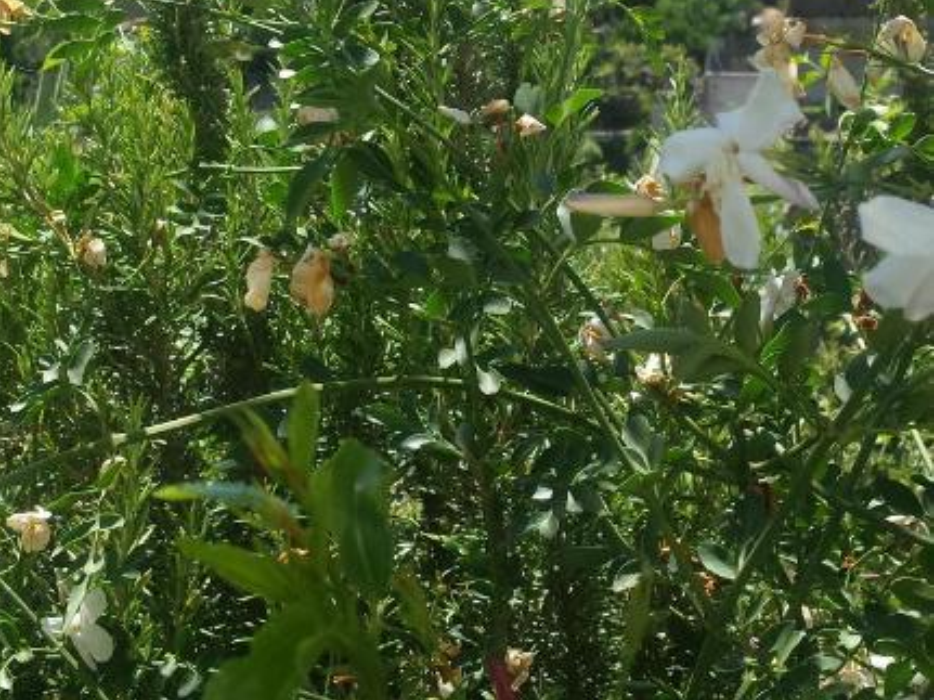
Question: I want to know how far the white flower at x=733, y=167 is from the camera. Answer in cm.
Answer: roughly 47.8 centimeters

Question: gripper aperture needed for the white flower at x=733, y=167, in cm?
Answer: roughly 3.5 centimeters

